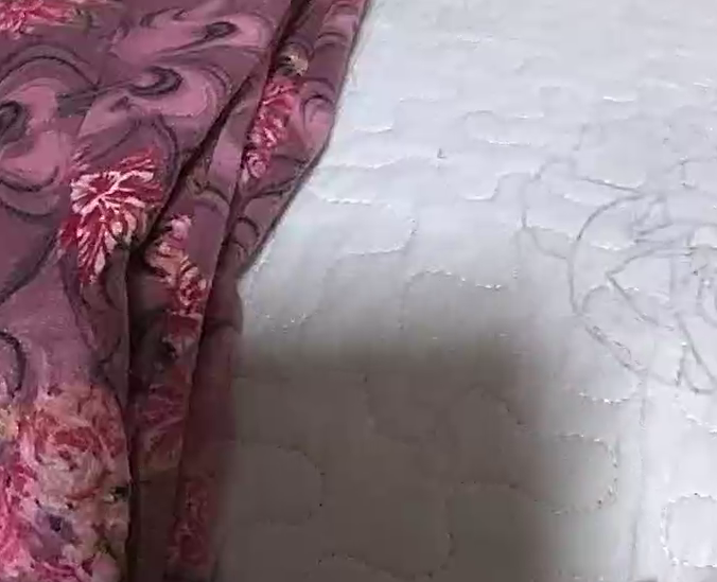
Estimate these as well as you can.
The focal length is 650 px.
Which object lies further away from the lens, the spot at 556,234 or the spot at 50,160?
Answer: the spot at 556,234
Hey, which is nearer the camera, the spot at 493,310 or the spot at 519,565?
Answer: the spot at 519,565
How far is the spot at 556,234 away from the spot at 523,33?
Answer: 0.10 m
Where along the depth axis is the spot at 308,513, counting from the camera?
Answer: 0.11 m
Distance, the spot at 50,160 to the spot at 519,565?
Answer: 0.11 m
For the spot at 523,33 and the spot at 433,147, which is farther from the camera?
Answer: the spot at 523,33
